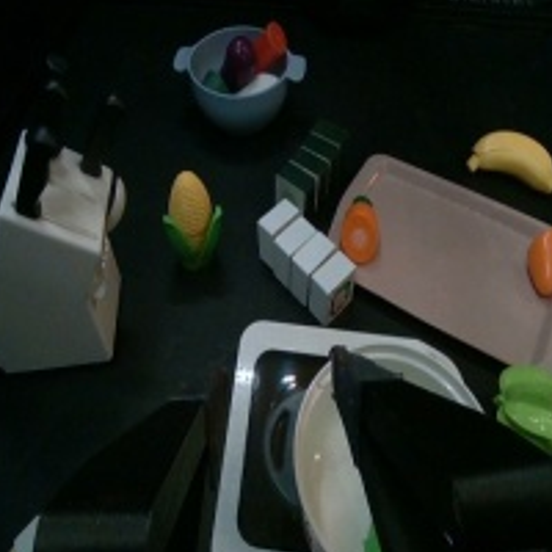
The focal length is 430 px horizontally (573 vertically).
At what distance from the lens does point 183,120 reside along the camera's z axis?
1.990ft

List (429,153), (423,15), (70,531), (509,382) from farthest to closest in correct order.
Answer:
(423,15)
(429,153)
(509,382)
(70,531)

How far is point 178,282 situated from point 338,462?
0.252 m

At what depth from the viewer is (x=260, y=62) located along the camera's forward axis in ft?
1.915

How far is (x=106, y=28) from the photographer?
73.5cm

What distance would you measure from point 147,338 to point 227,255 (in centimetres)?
11.2

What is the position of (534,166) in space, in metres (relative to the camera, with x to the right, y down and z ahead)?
(0.309, -0.098, 0.523)

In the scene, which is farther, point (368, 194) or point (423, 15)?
point (423, 15)

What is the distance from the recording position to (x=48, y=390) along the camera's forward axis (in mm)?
386

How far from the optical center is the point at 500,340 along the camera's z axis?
16.32 inches

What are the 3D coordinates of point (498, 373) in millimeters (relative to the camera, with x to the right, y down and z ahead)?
(205, 68, 395)

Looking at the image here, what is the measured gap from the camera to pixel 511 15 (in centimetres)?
75.3

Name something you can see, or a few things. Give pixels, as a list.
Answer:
- white holder [40,277]

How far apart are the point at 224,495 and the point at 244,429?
0.138 feet

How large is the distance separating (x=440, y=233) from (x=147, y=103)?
42.0 cm

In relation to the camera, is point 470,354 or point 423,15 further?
point 423,15

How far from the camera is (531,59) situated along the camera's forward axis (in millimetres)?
698

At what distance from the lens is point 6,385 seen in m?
0.389
